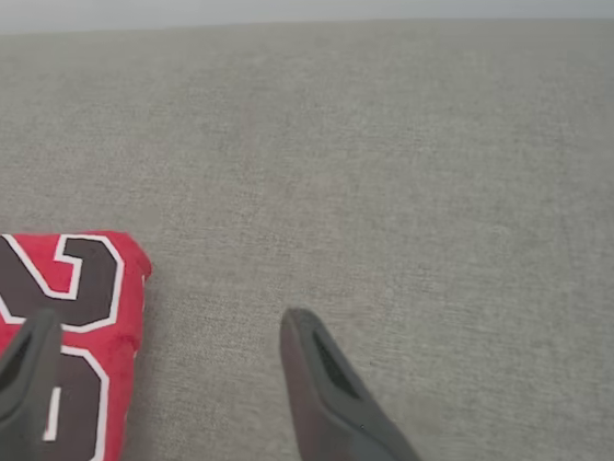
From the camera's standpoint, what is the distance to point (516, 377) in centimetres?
21.4

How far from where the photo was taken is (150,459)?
18.9 centimetres

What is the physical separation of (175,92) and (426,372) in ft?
0.726

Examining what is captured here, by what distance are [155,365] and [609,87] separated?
27.8 cm

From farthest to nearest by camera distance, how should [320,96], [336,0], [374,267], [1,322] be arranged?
1. [336,0]
2. [320,96]
3. [374,267]
4. [1,322]

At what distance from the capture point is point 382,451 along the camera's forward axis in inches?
3.17

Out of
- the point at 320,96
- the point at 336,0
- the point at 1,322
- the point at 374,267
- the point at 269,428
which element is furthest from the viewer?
the point at 336,0

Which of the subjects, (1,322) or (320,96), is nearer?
(1,322)

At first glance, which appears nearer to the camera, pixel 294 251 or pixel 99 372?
pixel 99 372

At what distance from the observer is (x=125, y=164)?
0.287 metres

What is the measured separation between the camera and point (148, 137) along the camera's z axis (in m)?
0.301

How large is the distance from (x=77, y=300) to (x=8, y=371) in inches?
3.97

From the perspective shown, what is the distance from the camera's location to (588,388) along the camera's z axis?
0.698 feet

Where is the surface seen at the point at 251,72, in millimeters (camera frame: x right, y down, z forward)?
(-35, -100, 351)

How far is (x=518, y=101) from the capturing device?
0.322 m

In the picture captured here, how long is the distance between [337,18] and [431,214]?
14.29 inches

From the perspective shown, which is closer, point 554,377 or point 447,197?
point 554,377

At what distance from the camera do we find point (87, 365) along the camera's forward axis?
6.56 inches

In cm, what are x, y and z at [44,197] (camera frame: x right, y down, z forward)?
(-14.0, -1.8, 27.2)

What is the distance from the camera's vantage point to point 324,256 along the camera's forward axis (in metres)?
0.245

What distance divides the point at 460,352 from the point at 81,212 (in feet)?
0.594

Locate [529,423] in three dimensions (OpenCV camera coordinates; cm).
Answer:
(7.1, 6.4, 20.4)

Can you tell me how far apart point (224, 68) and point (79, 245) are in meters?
0.202
